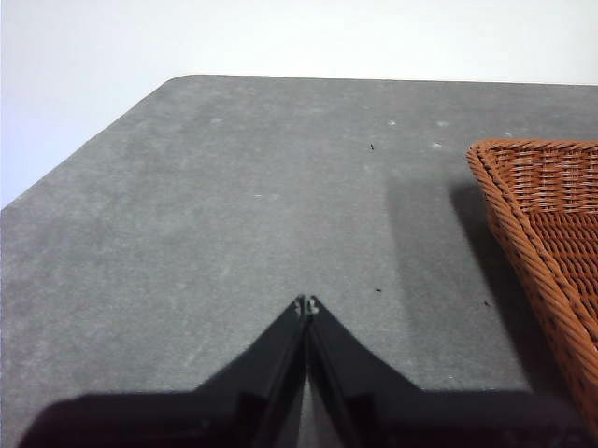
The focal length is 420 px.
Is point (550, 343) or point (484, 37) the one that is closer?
point (550, 343)

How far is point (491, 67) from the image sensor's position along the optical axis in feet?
2.284

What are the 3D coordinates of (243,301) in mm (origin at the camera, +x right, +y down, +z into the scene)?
(-43, 52, 290)

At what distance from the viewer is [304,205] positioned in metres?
0.389

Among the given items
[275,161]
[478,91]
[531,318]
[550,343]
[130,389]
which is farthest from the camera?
[478,91]

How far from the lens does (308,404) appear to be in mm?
229

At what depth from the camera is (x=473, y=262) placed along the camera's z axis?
32.5cm

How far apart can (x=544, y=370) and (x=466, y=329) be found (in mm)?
47

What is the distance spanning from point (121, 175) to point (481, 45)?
57.7cm

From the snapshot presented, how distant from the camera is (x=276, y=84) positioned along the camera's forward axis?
697mm

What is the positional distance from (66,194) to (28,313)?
155mm

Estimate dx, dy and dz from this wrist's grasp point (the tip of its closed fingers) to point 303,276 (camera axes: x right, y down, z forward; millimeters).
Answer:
(-2, 11, 177)

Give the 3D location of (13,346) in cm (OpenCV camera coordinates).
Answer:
(-17.6, 7.4, 25.6)

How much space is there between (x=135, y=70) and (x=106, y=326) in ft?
1.885

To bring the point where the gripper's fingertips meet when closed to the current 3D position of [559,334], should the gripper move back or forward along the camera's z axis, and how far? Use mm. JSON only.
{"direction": "forward", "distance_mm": 78}

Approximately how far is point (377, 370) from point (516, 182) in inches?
12.76

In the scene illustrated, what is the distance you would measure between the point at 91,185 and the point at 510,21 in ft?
2.099

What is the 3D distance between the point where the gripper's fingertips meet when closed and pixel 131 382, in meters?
0.156

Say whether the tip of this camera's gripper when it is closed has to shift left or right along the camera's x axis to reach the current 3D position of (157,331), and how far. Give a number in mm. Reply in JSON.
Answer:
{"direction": "left", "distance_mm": 93}

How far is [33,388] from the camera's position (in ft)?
0.765

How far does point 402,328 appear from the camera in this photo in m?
0.272

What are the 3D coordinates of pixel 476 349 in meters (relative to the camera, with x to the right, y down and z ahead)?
(0.104, 0.076, 0.259)

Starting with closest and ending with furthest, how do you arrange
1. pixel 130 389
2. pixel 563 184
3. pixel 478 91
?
pixel 130 389
pixel 563 184
pixel 478 91

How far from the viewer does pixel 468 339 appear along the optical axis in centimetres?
26.5

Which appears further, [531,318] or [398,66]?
[398,66]

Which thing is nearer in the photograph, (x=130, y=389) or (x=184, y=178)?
(x=130, y=389)

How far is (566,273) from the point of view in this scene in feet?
0.986
